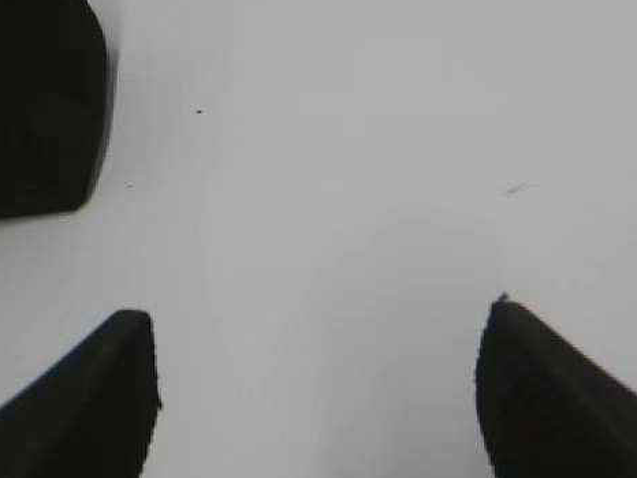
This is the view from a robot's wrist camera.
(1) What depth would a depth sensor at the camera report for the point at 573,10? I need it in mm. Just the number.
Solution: 456
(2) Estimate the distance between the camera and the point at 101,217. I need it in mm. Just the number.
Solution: 412
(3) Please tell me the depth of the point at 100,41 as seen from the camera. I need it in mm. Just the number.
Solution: 474
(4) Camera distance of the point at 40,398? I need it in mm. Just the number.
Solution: 88
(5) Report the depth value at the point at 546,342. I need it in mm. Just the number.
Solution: 102
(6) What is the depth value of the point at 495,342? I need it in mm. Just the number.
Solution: 111
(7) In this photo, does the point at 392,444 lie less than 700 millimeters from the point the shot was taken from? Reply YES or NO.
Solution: YES
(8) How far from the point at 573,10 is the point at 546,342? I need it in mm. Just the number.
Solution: 419
